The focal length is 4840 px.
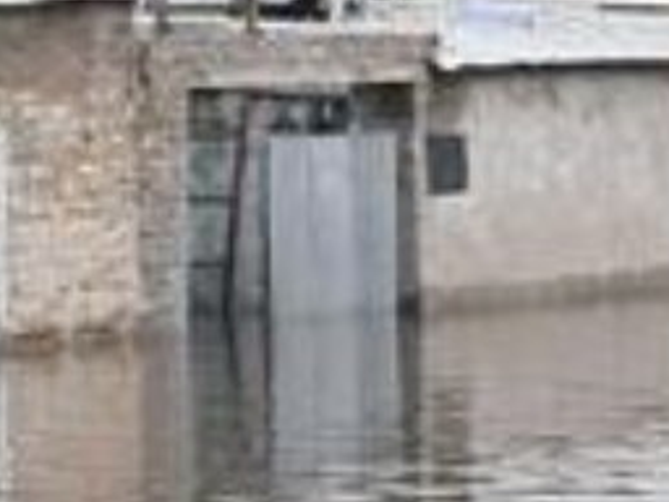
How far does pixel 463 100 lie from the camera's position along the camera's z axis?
151ft

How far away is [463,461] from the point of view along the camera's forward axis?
26078 millimetres

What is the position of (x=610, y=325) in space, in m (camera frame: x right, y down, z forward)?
(2.38, 0.64, 41.93)

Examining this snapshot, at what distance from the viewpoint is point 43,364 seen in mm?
36985

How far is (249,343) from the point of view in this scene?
1558 inches

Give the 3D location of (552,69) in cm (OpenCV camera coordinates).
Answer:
(213, -178, 4739)

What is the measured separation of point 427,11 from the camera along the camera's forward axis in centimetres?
4740

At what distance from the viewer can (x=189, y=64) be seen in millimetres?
41687

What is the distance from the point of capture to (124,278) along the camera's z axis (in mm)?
40328

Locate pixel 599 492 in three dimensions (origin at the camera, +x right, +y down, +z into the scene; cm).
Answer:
(130, 119, 2384)

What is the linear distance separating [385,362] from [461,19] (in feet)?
38.5

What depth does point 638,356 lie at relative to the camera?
36.9 m

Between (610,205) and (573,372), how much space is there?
14.2 meters

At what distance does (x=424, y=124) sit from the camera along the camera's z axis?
149 feet

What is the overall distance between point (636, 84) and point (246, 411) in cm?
1894

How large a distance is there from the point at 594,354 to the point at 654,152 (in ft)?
41.1

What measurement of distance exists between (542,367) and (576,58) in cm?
1216

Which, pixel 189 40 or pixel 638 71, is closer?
pixel 189 40

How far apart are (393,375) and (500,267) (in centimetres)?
1197
